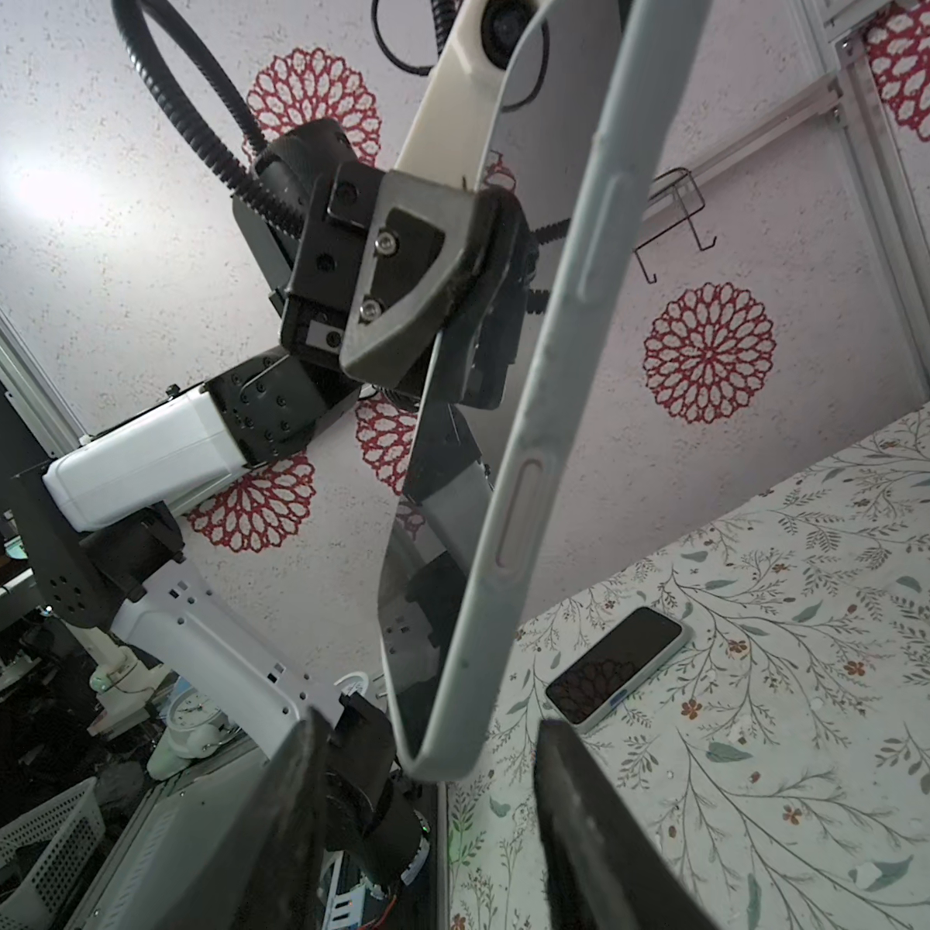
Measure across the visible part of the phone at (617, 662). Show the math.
True size ≈ 6.4 cm
Edge pixels: (598, 641), (638, 686)
Apparent size = √((638 - 598)² + (686 - 641)²) = 60 px
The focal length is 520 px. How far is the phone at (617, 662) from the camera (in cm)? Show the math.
Depth = focal length · true size / apparent size = 520 · 6.4 / 60 = 55.5 cm
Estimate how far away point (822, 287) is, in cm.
66.6
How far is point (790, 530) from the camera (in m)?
0.575
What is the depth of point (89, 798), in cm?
111.3
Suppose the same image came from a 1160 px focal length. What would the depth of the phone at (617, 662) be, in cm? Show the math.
Depth = focal length · true size / apparent size = 1160 · 6.4 / 60 = 123.7 cm
